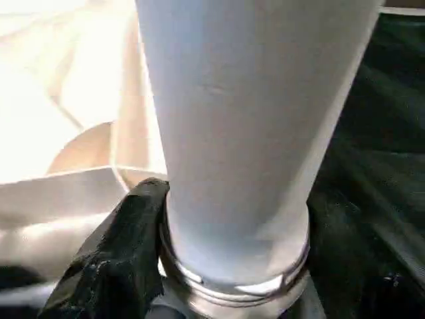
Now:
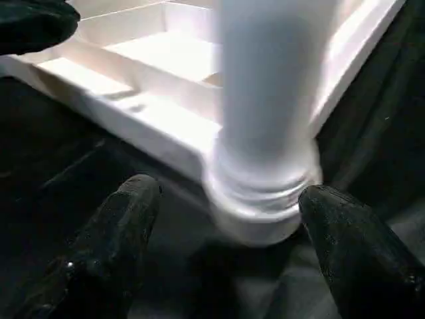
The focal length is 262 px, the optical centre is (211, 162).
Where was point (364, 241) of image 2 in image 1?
on the gripper
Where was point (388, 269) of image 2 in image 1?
on the gripper
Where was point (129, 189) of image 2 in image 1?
on the gripper
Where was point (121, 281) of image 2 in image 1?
on the gripper
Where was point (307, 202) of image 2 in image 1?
on the gripper
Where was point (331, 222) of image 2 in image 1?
on the gripper
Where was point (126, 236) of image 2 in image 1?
on the gripper
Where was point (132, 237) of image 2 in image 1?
on the gripper
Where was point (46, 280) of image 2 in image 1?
on the gripper
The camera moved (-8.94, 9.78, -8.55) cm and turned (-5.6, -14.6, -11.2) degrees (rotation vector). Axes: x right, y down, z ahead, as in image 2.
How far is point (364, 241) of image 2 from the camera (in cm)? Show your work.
Same point in image 1: it moves with the camera, so can't triangulate
Depth by eye ~ 6.5 cm
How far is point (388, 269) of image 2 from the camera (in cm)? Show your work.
Same point in image 1: it moves with the camera, so can't triangulate
Depth by eye ~ 5.8 cm
